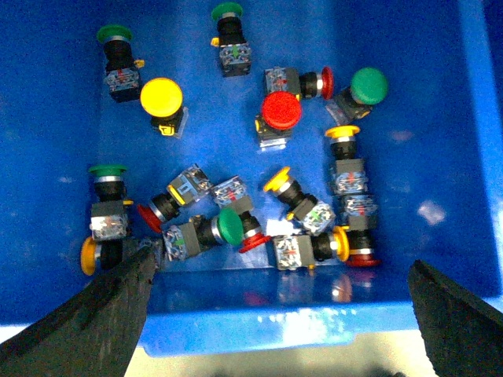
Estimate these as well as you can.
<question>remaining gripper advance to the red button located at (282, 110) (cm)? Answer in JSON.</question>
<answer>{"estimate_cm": 21.9}</answer>
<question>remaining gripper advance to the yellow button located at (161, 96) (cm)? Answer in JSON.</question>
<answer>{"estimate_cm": 22.1}</answer>
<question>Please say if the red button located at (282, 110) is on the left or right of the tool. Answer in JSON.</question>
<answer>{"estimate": "right"}</answer>
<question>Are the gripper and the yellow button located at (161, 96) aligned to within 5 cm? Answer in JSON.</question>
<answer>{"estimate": false}</answer>
